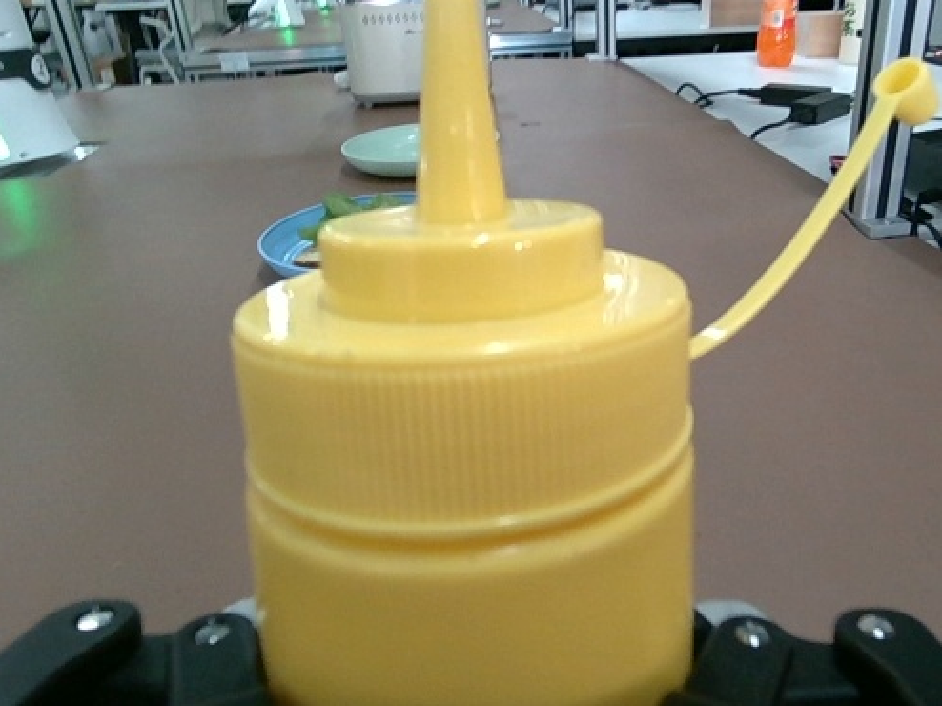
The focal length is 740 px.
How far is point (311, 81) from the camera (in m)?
1.618
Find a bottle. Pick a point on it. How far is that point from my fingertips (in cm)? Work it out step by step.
Where the fingertips would meet: pixel (516, 558), depth ~ 16.4 cm
Bottle: pixel (468, 479), depth ~ 7.4 cm
Forward = object depth - fingertip depth = 7.4 - 16.4 = -9.0 cm
Right of the fingertips ~ 0.1 cm
Down from the fingertips ~ -4.1 cm
Total distance = sqrt(forward**2 + right**2 + down**2) = sqrt((-9.0)**2 + 0.1**2 + (-4.1)**2) = 9.9 cm
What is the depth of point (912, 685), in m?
0.092
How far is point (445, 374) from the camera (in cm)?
7.2
